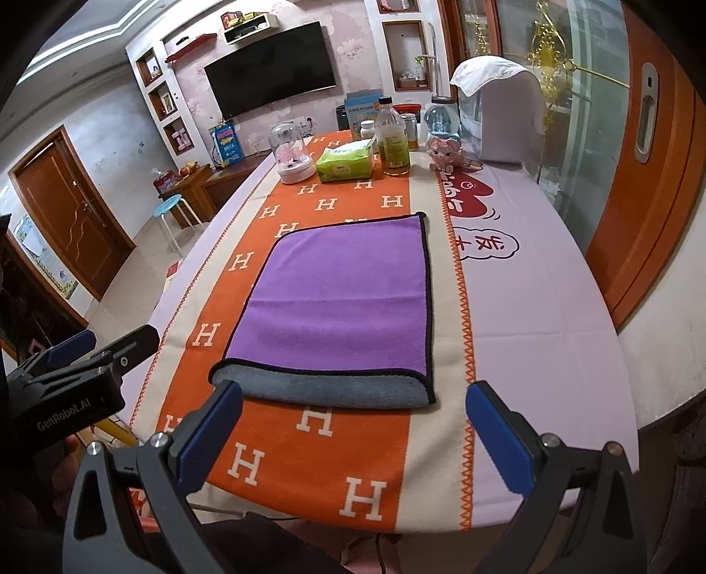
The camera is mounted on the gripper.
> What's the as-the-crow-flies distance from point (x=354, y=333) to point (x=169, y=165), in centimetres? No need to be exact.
428 cm.
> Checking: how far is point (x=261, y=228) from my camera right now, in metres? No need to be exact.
0.58 m.
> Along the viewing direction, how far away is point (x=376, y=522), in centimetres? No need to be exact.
21 cm.
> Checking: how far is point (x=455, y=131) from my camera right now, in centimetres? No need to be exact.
57 cm.
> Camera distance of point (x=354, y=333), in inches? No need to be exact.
14 in.
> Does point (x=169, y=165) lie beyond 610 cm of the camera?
No.
